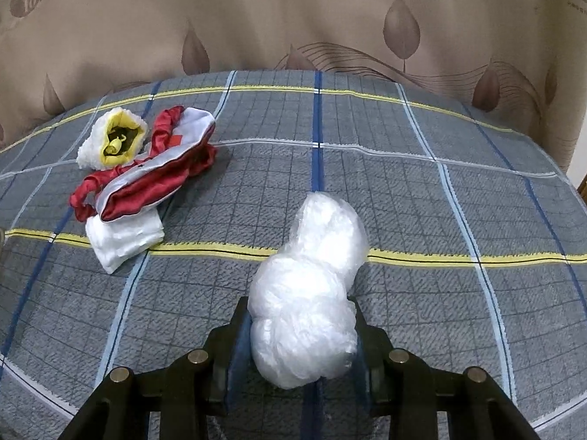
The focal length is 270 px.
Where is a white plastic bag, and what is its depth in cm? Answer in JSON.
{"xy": [302, 333], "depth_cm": 8.4}
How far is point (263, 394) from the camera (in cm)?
9.8
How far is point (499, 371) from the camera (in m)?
0.10
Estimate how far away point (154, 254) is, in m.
0.14
